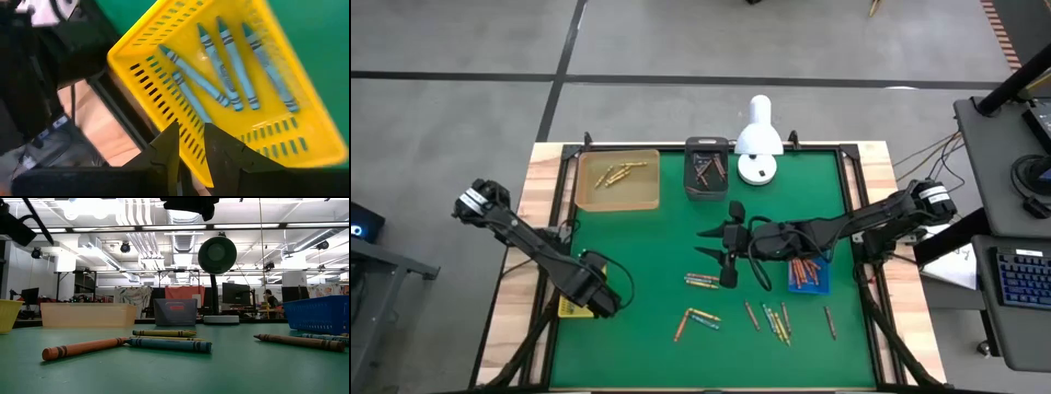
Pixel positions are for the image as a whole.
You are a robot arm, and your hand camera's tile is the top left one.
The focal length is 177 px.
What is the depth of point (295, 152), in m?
0.13
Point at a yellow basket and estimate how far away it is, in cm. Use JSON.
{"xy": [126, 50], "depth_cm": 14.6}
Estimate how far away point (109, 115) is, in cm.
26.2
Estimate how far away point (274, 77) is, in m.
0.15
